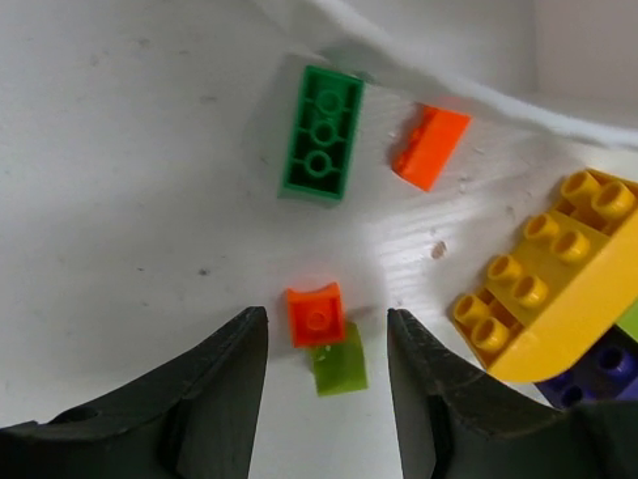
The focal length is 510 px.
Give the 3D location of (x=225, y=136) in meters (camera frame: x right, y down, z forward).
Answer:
(-0.025, -0.028, 0.140)

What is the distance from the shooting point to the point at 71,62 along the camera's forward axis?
132 millimetres

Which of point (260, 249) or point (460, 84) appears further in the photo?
point (260, 249)

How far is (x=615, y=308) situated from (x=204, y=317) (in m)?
0.116

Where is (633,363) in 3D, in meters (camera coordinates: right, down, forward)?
(0.090, 0.035, 0.140)

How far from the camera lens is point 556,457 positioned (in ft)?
0.122

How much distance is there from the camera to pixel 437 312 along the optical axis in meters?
0.161

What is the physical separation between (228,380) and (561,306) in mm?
86

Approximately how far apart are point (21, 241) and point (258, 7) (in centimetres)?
9.0

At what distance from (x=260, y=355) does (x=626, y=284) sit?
99 millimetres

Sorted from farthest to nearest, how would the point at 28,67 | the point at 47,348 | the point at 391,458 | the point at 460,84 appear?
the point at 391,458
the point at 47,348
the point at 28,67
the point at 460,84

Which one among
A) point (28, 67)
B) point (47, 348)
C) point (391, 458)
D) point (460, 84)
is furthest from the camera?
point (391, 458)

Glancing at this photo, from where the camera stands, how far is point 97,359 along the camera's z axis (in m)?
0.157

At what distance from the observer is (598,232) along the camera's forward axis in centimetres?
13.0

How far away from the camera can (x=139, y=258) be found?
0.488 ft

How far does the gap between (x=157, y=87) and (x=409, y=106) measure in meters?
0.067

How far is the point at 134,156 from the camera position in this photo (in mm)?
140

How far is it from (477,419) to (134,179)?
0.366 feet

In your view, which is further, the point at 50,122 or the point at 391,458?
the point at 391,458

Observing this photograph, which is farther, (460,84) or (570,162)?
(570,162)

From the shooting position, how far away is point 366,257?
15.4cm

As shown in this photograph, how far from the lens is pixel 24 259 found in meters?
0.146

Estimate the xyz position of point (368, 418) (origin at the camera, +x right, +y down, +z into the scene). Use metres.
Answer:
(0.017, 0.061, 0.171)
